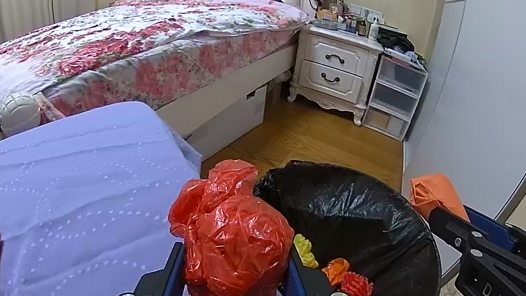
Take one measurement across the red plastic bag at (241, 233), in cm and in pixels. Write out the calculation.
Actual size ≈ 4.2 cm
Opposite edges: (186, 255), (284, 218)
Size in pixels = sqrt((284 - 186)^2 + (255 - 218)^2) = 105 px
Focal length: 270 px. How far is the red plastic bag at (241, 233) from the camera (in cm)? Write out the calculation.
Depth = focal length * actual size / size in pixels = 270 * 4.2 / 105 = 10.8 cm
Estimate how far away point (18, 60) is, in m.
0.580
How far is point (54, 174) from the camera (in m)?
0.229
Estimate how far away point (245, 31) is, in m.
1.011
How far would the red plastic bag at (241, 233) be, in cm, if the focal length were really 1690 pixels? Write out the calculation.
Depth = focal length * actual size / size in pixels = 1690 * 4.2 / 105 = 67.6 cm
